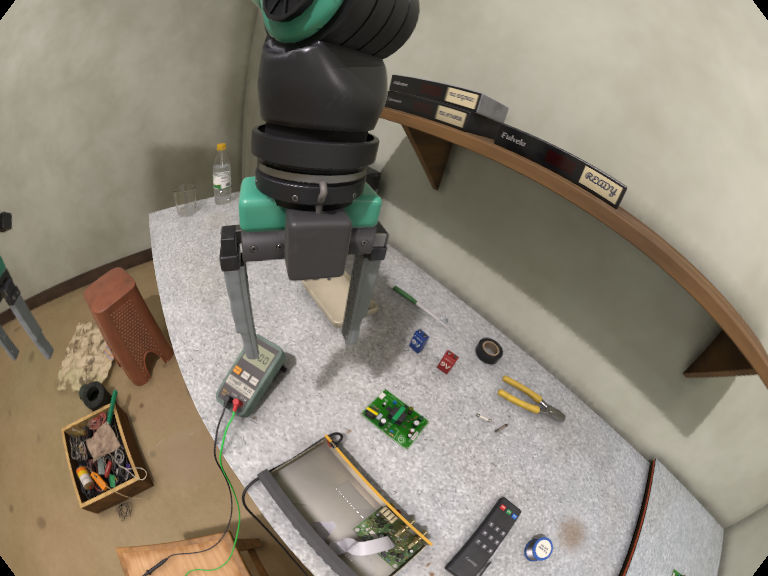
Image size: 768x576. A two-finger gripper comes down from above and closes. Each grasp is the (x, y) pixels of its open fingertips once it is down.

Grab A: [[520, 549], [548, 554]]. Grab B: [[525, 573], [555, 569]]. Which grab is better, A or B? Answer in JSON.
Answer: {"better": "A", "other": "misses"}

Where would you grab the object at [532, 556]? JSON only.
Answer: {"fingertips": [[534, 566], [535, 533]]}

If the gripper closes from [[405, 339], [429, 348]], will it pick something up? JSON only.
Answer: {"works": true}

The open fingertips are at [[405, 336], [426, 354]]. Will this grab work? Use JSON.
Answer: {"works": true}

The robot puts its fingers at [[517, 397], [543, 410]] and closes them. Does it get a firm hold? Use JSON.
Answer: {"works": false, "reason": "finger_hits_object"}

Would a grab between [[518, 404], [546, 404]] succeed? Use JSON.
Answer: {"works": false, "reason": "finger_hits_object"}

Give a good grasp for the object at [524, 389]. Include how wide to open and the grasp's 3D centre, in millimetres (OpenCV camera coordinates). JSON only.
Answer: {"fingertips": [[529, 419], [536, 391]], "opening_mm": 78, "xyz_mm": [309, 242, 494]}

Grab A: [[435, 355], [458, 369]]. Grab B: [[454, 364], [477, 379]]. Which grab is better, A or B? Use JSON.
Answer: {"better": "A", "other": "finger_hits_object"}

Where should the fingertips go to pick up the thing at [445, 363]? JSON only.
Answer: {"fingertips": [[434, 356], [456, 373]]}

